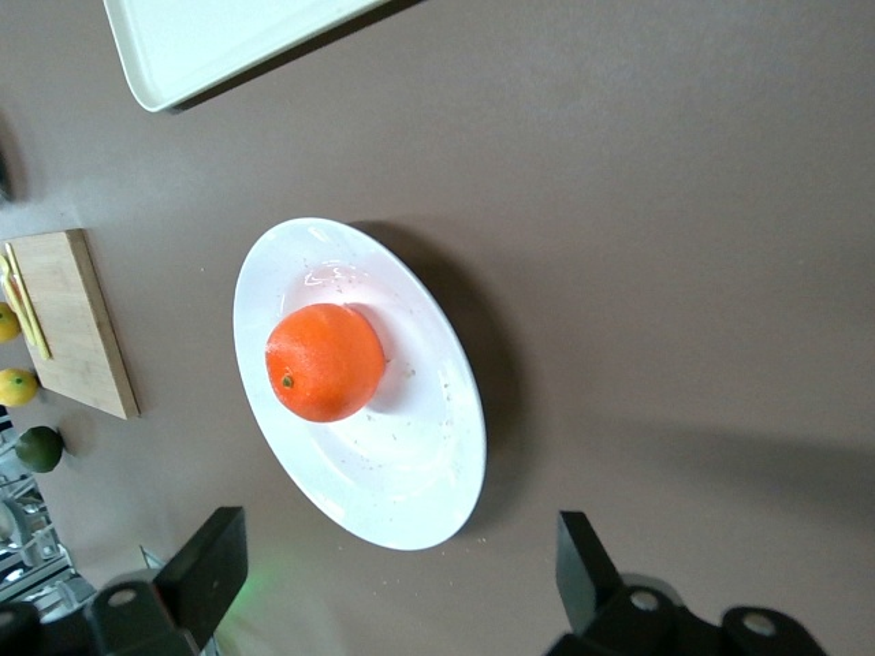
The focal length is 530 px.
Need the left-right offset of the plate @ column 397, row 470 wrt the fingertips. A rough figure will do. -> 18mm left.
The orange @ column 323, row 351 — how much sideways and how much up or down to line up? A rough figure will do. -> 56mm left and 30mm up.
how far forward along the gripper's pointing direction is the plate @ column 397, row 470 relative to the finger tips
A rough figure will do. -> 199mm.
how far is the orange @ column 323, row 351 in front of gripper along the direction its pointing
A rough figure will do. -> 149mm.
